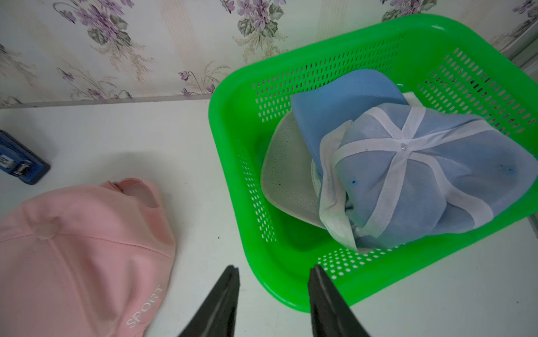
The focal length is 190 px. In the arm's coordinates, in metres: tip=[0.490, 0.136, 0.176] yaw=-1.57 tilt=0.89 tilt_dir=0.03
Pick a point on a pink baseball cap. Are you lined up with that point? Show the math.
Pink baseball cap: at (88, 243)
Going straight down, the gripper lands at: (275, 268)
Error right in the image ~ -0.178 m
Error up in the image ~ 0.018 m
Image right, in the arm's axes = (cos(yaw), sin(yaw)) = (cos(-1.57), sin(-1.57)) = (0.001, -1.000)
Image up, in the arm's axes = (-sin(yaw), cos(yaw)) = (1.000, 0.001)
Move = error right * image right + error up * image up = -0.178 * (0.001, -1.000) + 0.018 * (1.000, 0.001) = (0.018, 0.178) m
Goal = tip + move = (0.490, 0.136) + (0.018, 0.178) = (0.508, 0.314) m
Distance to move = sqrt(0.018**2 + 0.178**2) = 0.179 m
Lined up (within 0.02 m)? 0.179 >= 0.02, so no
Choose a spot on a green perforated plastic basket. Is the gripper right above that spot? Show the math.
Green perforated plastic basket: at (430, 54)
Going straight down, the gripper lands at: (275, 268)
Error right in the image ~ 0.234 m
Error up in the image ~ 0.272 m
Image right, in the arm's axes = (cos(yaw), sin(yaw)) = (cos(-1.57), sin(-1.57)) = (0.001, -1.000)
Image up, in the arm's axes = (-sin(yaw), cos(yaw)) = (1.000, 0.001)
Move = error right * image right + error up * image up = 0.234 * (0.001, -1.000) + 0.272 * (1.000, 0.001) = (0.272, -0.234) m
Goal = tip + move = (0.490, 0.136) + (0.272, -0.234) = (0.762, -0.098) m
Distance to move = sqrt(0.272**2 + (-0.234)**2) = 0.359 m
Lined up (within 0.02 m)? 0.359 >= 0.02, so no
